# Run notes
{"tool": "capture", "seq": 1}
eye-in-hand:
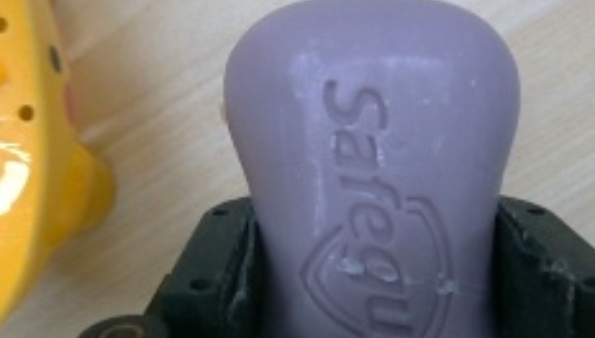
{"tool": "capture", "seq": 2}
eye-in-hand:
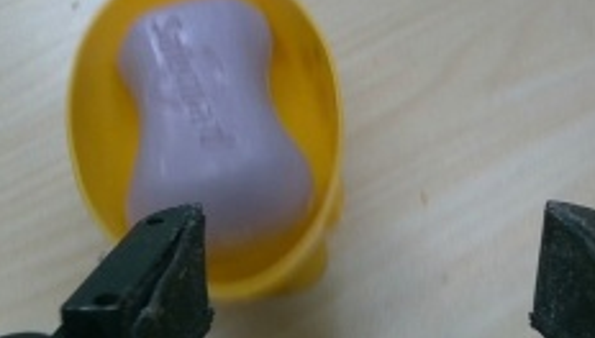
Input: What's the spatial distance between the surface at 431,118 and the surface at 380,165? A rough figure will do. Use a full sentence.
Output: distance from the surface at 431,118 to the surface at 380,165 is roughly 0.03 metres
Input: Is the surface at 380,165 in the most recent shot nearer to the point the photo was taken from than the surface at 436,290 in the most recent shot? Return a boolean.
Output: false
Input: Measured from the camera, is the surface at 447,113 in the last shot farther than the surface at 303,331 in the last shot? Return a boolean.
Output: true
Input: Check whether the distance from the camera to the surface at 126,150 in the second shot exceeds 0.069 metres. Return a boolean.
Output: true
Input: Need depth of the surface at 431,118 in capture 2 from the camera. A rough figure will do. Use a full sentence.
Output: Seen from the camera, the surface at 431,118 in capture 2 lies at a depth of 0.22 metres.
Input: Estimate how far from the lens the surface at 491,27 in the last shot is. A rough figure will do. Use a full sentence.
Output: From the lens, the surface at 491,27 in the last shot is about 0.25 metres away.
